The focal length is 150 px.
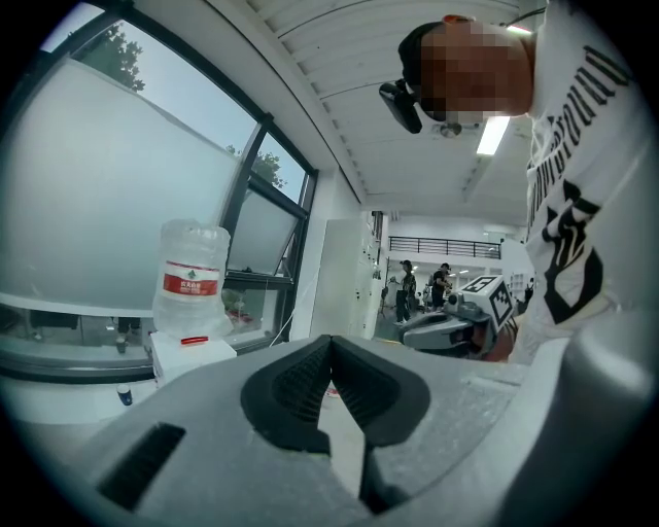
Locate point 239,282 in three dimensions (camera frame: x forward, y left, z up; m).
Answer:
(1.138, 0.719, -0.176)

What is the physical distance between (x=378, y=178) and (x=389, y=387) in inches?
111.10

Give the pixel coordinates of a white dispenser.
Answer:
(192, 354)

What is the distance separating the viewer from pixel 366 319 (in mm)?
2062

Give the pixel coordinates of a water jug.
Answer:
[192, 275]

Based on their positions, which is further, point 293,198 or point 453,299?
point 293,198

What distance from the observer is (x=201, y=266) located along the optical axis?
17.76 inches

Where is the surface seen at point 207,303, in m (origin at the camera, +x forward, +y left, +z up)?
(0.476, 0.447, -0.157)

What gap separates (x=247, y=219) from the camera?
1.257m

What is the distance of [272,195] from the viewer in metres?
1.327

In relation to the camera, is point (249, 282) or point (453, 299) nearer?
point (453, 299)

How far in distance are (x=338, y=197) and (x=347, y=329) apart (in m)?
1.626

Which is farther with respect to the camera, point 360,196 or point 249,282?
point 360,196

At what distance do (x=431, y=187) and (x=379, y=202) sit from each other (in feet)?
3.250

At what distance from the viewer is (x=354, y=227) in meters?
1.604

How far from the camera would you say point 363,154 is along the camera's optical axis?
6.210ft

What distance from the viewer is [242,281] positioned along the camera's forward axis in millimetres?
1163

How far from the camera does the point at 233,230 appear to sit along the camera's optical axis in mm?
1031

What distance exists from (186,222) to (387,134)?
6.802ft
